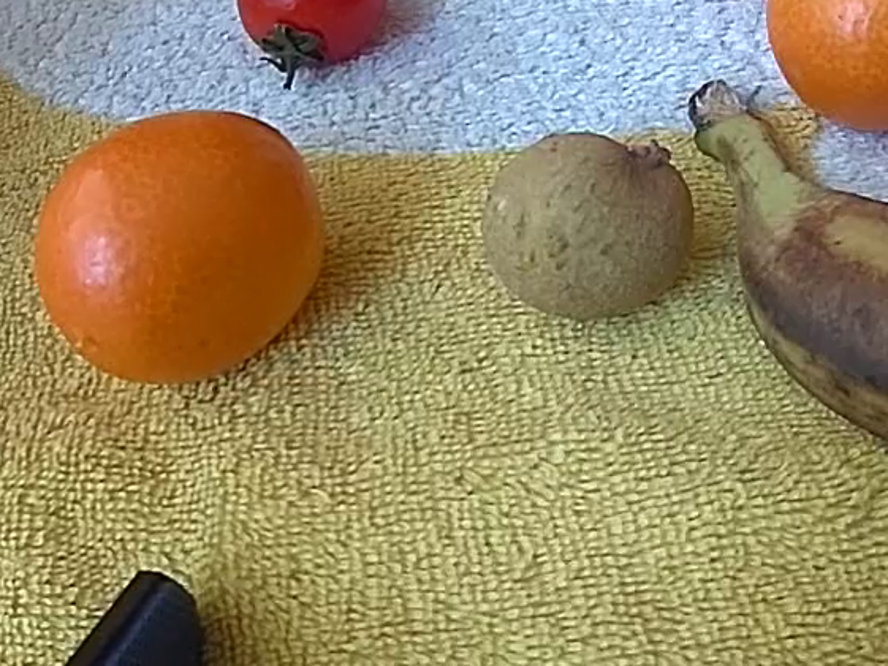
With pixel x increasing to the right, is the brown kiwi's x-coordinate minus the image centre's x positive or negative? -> positive
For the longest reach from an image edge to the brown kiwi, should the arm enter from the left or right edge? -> left
